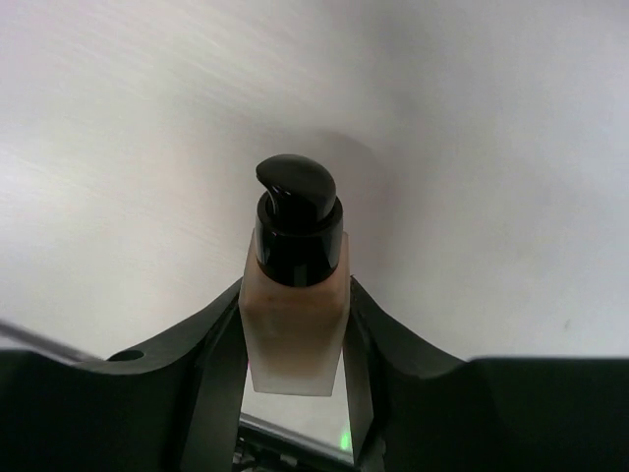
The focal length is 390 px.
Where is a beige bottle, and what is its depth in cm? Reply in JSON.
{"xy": [293, 302], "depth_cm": 10.9}
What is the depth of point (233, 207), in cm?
15.7
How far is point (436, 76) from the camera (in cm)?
11.0
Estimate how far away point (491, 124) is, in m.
0.117
